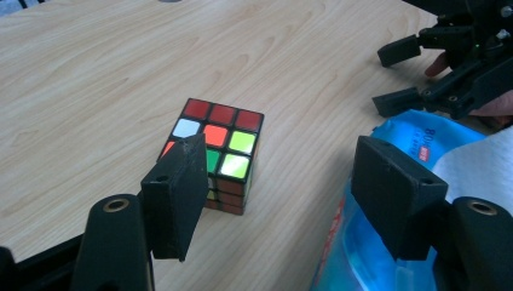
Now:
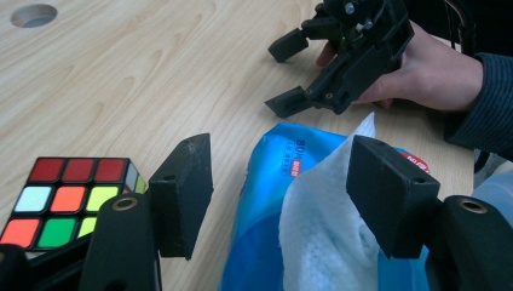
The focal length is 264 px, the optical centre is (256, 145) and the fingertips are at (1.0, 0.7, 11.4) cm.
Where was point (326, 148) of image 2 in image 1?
[459, 140]
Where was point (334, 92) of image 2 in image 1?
[459, 96]
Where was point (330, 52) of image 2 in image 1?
[444, 64]
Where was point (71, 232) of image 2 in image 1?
[216, 162]
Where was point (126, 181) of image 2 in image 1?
[260, 132]
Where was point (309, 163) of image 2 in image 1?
[437, 151]
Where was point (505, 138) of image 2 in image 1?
out of view
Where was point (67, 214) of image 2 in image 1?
[213, 147]
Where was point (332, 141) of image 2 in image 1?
[468, 134]
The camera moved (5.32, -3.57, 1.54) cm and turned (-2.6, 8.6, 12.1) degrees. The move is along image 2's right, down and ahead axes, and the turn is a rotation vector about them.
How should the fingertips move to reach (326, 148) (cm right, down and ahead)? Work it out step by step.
In image 1: (459, 140)
Lens distortion: small
With the camera's turn undone = (459, 140) rotated by (2.6, -8.6, -12.1) degrees = (397, 94)
Parallax in x = 397 − 326 = 71 px
Pixels from centre = 397 − 256 = 141 px
Depth = (focal length × move right − pixels from centre × move ahead) / parallax = (264 × 5.32 − 141 × 1.54) / 71 = (1404.48 − 217.14) / 71 = 1187.34 / 71 = 16.7 cm
Right of the camera = (x − centre x) × depth / focal length = (326 − 256) × 16.7 / 264 = 4.4 cm
Down from the camera = (y − centre y) × depth / focal length = (148 − 145) × 16.7 / 264 = 0.2 cm
From the fingertips = (right, down, depth) − fingertips = (4.4, 0.2, 16.7) − (1.0, 0.7, 11.4) = (3.4, -0.5, 5.3) cm
Would the fingertips close on that exact spot? no
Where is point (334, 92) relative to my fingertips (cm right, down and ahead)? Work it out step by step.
In image 1: (459, 96)
Lens distortion: small
With the camera's turn undone = (459, 96) rotated by (2.6, -8.6, -12.1) degrees = (390, 54)
Parallax in x = 390 − 334 = 56 px
Pixels from centre = 390 − 256 = 134 px
Depth = (focal length × move right − pixels from centre × move ahead) / parallax = (264 × 5.32 − 134 × 1.54) / 56 = (1404.48 − 206.36) / 56 = 1198.12 / 56 = 21.4 cm
Right of the camera = (x − centre x) × depth / focal length = (334 − 256) × 21.4 / 264 = 6.3 cm
Down from the camera = (y − centre y) × depth / focal length = (92 − 145) × 21.4 / 264 = -4.3 cm
From the fingertips = (right, down, depth) − fingertips = (6.3, -4.3, 21.4) − (1.0, 0.7, 11.4) = (5.3, -5.0, 10.0) cm
Would the fingertips close on that exact spot? no
